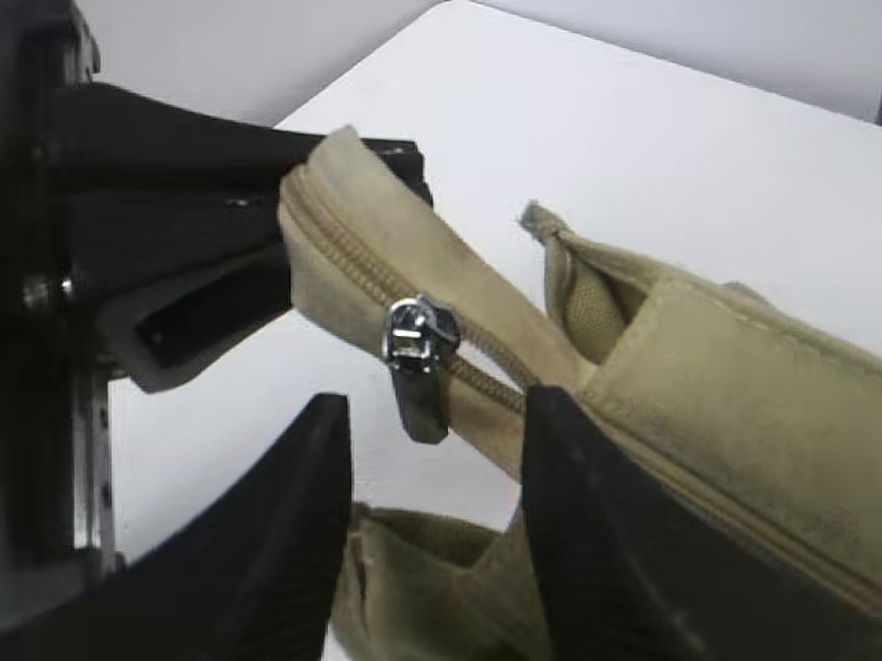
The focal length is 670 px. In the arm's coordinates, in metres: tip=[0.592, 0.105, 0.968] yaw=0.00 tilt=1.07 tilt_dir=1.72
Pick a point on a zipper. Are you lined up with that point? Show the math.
Zipper: at (345, 255)
Spot straight below the gripper: (558, 640)
Gap right in the image ≈ -0.013 m
Gap up in the image ≈ 0.032 m
Image right, in the arm's axes = (cos(yaw), sin(yaw)) = (cos(0.00), sin(0.00)) = (1.000, 0.000)
Image up, in the arm's axes = (-sin(yaw), cos(yaw)) = (0.000, 1.000)
Move = gap right × image right + gap up × image up = -0.013 × (1.000, 0.000) + 0.032 × (0.000, 1.000) = (-0.013, 0.032) m
Target = tip + move = (0.592, 0.105) + (-0.013, 0.032) = (0.579, 0.137) m
Length of the move = √((-0.013)² + 0.032²) = 0.035 m
Lined up (within 0.02 m)? 0.035 ≥ 0.02, so no
